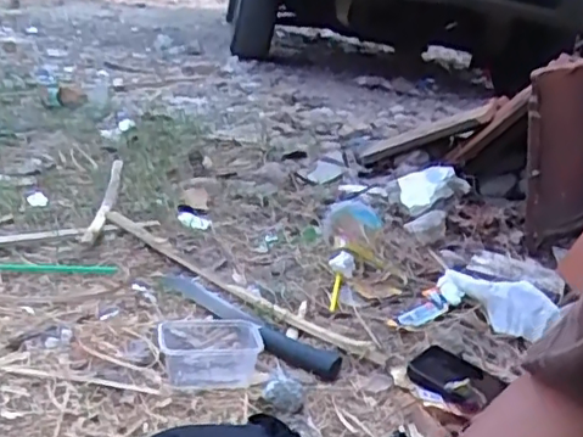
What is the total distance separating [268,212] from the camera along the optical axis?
1.171m

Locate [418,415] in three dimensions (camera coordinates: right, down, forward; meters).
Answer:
(0.126, 0.196, 0.676)

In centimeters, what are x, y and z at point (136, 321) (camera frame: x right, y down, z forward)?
(-17.9, 12.0, 77.7)

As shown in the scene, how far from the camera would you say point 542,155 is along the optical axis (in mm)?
1125

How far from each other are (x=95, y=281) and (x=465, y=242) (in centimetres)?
62.5

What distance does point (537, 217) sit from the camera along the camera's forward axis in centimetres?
118.1

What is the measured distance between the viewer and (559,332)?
364mm

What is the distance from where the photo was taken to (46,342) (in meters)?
0.713

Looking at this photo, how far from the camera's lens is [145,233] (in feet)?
3.296

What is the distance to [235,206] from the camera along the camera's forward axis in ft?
3.872

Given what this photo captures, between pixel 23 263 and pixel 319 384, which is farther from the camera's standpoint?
pixel 23 263

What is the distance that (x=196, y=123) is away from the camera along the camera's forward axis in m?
1.670

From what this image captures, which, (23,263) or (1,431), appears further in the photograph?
(23,263)

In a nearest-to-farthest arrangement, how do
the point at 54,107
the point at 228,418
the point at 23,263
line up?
the point at 228,418, the point at 23,263, the point at 54,107

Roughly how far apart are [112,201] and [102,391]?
1.703 ft

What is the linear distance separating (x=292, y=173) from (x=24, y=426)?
2.752ft

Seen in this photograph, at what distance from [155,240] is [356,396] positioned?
0.415 meters

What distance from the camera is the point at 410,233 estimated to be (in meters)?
1.161

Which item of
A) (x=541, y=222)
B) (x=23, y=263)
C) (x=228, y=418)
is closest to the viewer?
(x=228, y=418)

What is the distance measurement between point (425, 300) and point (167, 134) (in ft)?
2.652

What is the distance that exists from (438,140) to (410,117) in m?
0.677

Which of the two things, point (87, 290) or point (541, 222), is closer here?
point (87, 290)

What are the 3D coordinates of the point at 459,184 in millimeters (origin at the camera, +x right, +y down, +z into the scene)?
(308, -63, 1252)
